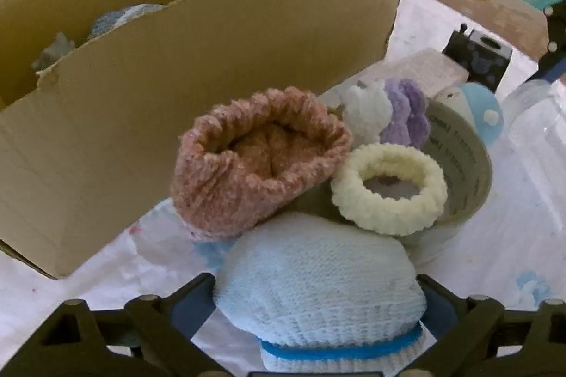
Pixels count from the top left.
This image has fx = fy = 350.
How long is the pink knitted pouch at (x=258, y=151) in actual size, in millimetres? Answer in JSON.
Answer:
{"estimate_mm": 66}
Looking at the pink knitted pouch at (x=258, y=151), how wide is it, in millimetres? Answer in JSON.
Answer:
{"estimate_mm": 39}
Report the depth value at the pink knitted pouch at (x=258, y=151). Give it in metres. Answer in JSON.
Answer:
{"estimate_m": 0.118}
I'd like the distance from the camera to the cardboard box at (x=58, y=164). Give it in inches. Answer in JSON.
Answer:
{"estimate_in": 4.5}
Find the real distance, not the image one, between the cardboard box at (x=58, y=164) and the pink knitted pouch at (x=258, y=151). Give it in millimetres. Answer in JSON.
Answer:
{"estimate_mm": 85}
